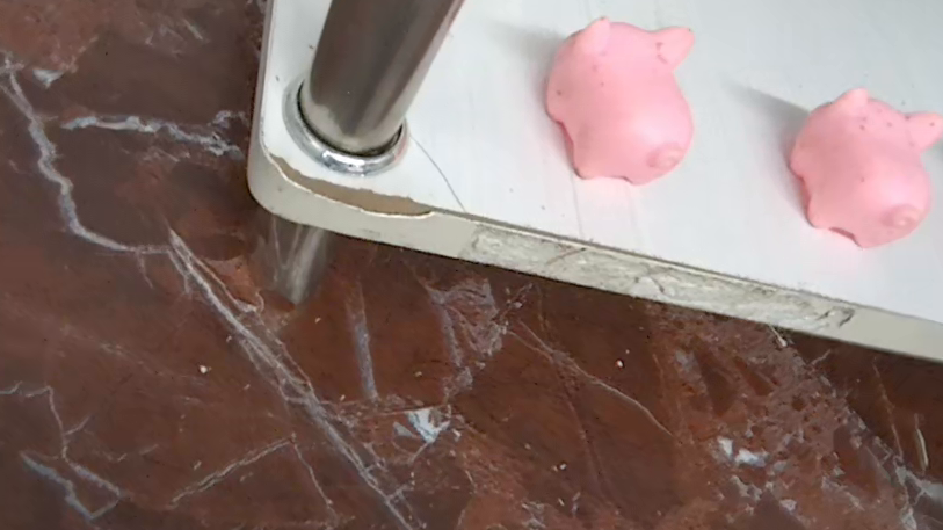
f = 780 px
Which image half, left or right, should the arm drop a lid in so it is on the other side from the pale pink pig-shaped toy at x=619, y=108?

left

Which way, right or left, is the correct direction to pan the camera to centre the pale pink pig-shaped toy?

right

